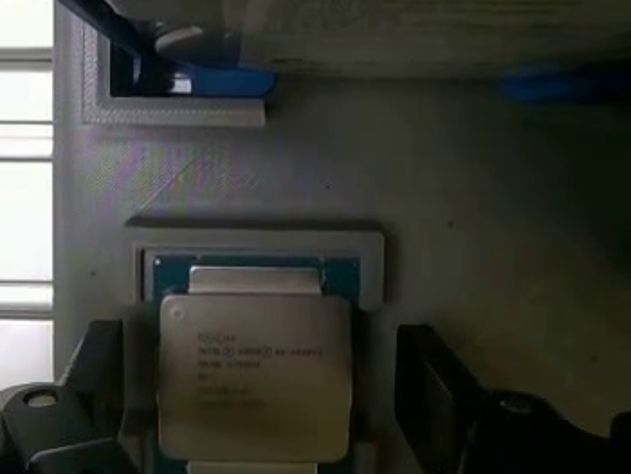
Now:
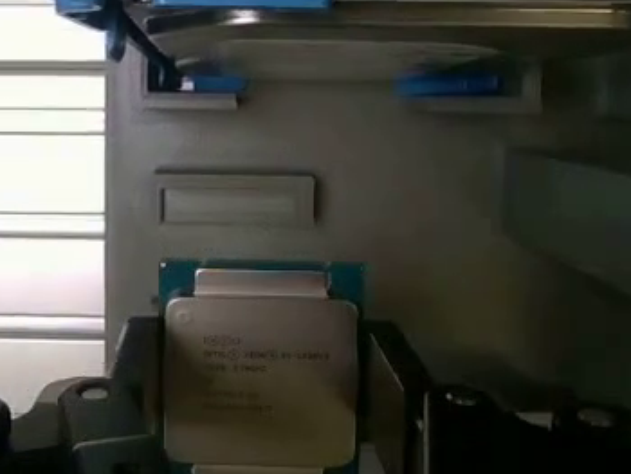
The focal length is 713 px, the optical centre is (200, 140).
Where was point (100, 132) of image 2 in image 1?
[46, 157]
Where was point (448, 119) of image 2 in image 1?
[589, 138]
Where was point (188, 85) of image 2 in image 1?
[182, 85]
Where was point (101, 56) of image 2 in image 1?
[51, 41]
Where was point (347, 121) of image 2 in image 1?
[431, 141]
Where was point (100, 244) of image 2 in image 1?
[50, 326]
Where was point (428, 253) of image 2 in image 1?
[555, 344]
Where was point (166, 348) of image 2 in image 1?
on the gripper
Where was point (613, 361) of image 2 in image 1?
out of view
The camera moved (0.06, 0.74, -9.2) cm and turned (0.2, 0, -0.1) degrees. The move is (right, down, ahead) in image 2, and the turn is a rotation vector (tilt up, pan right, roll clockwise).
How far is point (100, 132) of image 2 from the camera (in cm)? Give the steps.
Same point in image 1: (46, 157)
Lens distortion: small
With the camera's turn undone = (46, 157) rotated by (-0.2, 0, 0.1) degrees = (46, 159)
Parallax in x = 46 - 100 = -54 px
Pixels from centre = 46 - 200 = -154 px
Depth = (focal length · move right - pixels from centre · move ahead) / parallax = (713 · 0.06 - (-154) · (-9.2)) / (-54) = (42.78 - 1416.8) / (-54) = -1374.02 / (-54) = 25.4 cm
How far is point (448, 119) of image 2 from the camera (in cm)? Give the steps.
Same point in image 1: (589, 138)
Lens distortion: small
With the camera's turn undone = (589, 138) rotated by (-0.2, 0, 0.1) degrees = (589, 141)
Parallax in x = 589 - 448 = 141 px
Pixels from centre = 589 - 200 = 389 px
Depth = (focal length · move right - pixels from centre · move ahead) / parallax = (713 · 0.06 - 389 · (-9.2)) / 141 = (42.78 - (-3578.8)) / 141 = 3621.58 / 141 = 25.7 cm
